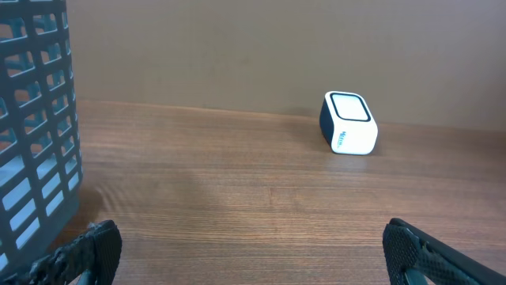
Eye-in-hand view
Is the basket near (41, 170) sitting left or right of the fingertips?
left
Test item: indicate whether the white barcode scanner near (349, 126) is located left or right of the gripper.
right
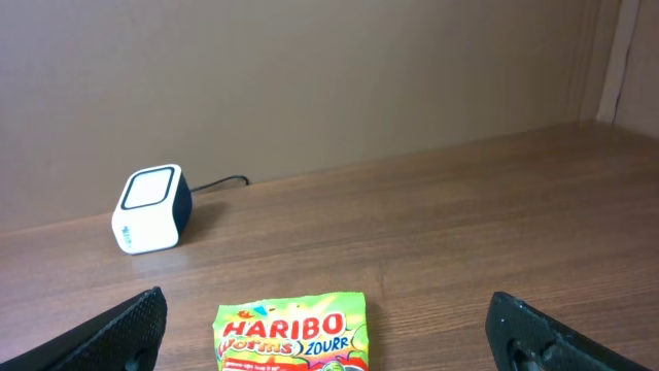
Is the bright candy bag near (296, 334) sitting left or right of the fingertips?
left
